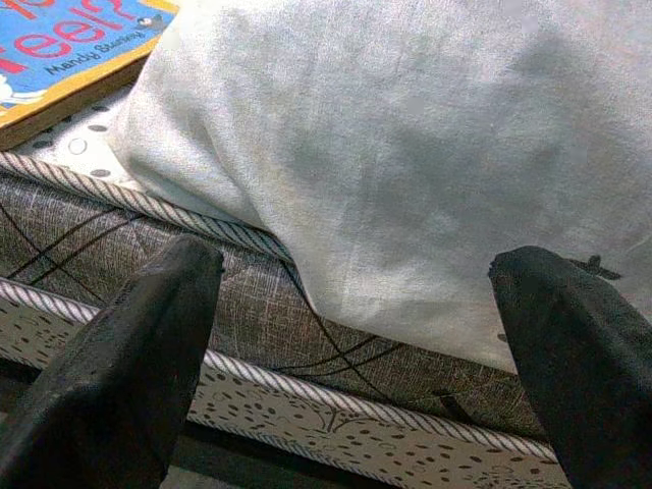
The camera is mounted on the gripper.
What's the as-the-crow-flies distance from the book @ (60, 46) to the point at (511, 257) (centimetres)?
27.0
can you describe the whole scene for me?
a pale, wrinkled cloth is draped over the edge of a mattress with corded trim and patterned sides. a colorful book lies in the top left corner. two dark gripper fingers reach in from the bottom left and right.
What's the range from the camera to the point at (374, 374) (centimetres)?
19.5
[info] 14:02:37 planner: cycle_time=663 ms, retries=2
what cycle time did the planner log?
the planner logged a cycle time of 663 ms.
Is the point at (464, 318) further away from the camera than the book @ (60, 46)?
No.
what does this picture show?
it shows a gripper's two dark fingers over the side of a mattress, with a light cloth hanging over the edge and a book in the corner.
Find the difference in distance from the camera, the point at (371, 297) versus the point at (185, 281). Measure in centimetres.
7.7
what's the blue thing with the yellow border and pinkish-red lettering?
it's a book.
